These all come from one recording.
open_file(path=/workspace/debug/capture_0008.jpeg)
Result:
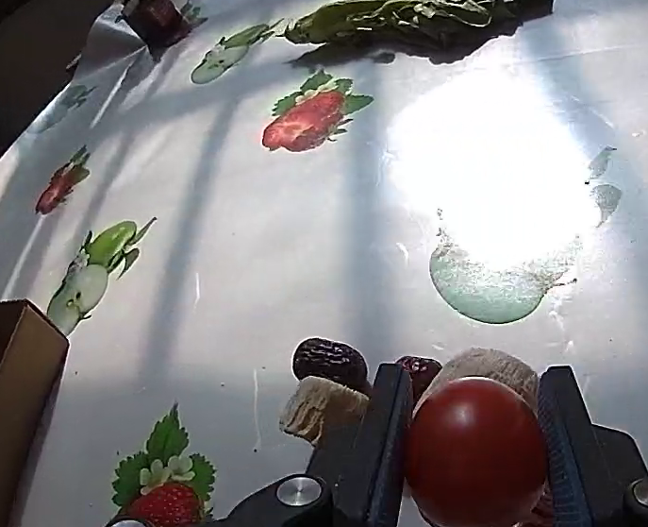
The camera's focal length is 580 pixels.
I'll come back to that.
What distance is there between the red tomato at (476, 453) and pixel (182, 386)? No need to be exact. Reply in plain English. Approximately 7 in.
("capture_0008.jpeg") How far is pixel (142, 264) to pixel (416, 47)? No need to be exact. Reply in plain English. ~9 in
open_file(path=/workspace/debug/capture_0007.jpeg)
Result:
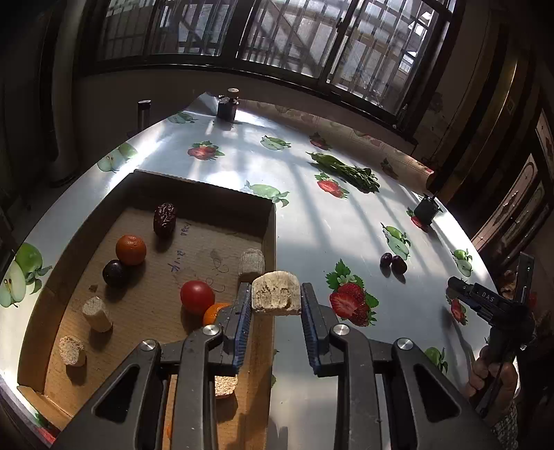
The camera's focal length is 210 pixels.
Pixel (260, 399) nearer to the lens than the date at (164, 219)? Yes.
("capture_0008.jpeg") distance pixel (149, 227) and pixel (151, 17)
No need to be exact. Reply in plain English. ~15 in
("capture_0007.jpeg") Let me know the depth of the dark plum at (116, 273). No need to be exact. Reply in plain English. Looks like 6 in.
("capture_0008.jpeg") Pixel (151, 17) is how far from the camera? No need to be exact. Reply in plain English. About 24 in.
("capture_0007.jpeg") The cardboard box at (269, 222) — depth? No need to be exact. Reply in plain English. 10 in from the camera.
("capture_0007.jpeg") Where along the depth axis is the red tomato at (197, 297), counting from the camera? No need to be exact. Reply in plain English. It's 6 in away.
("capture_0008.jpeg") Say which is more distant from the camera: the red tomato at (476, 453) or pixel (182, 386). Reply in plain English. Pixel (182, 386) is farther.
